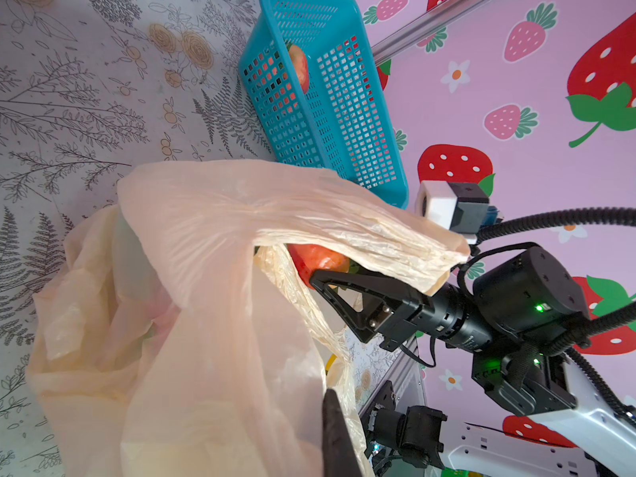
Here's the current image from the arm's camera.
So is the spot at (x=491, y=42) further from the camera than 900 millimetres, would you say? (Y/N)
N
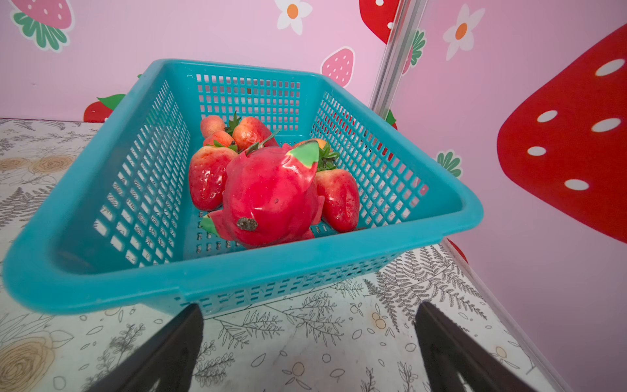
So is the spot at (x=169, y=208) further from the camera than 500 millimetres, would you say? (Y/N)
N
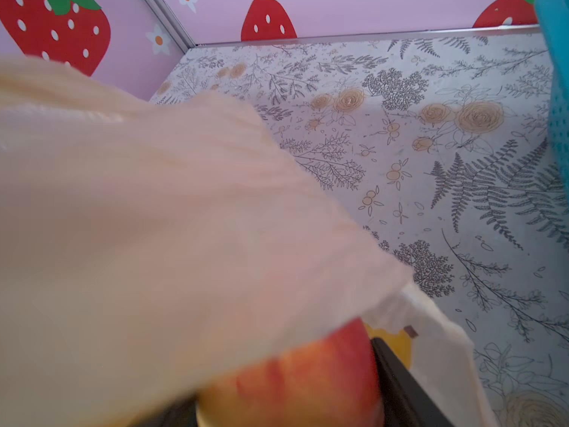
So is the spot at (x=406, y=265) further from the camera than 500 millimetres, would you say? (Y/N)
N
